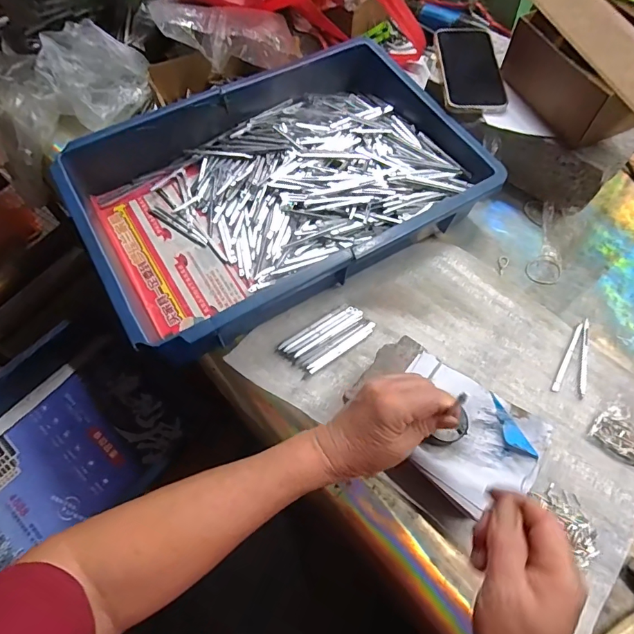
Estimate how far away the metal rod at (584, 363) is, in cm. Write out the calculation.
Edge pixels: (586, 318), (581, 398)
Physical size parallel to the image plane ~ 8.7 cm
Size in the image = sqrt((586 - 581)**2 + (398 - 318)**2) = 80 px
Focal length ~ 440 px
Depth = focal length * physical size / size in the image = 440 * 8.7 / 80 = 47.8 cm
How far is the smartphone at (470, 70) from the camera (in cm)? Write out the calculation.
Edge pixels: (470, 27), (470, 112)
Physical size parallel to the image plane ~ 10.8 cm
Size in the image = 112 - 27 = 85 px
Depth = focal length * physical size / size in the image = 440 * 10.8 / 85 = 55.9 cm
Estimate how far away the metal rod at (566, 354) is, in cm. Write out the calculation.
Edge pixels: (580, 322), (553, 392)
Physical size parallel to the image plane ~ 8.0 cm
Size in the image = sqrt((580 - 553)**2 + (392 - 322)**2) = 75 px
Depth = focal length * physical size / size in the image = 440 * 8.0 / 75 = 46.9 cm
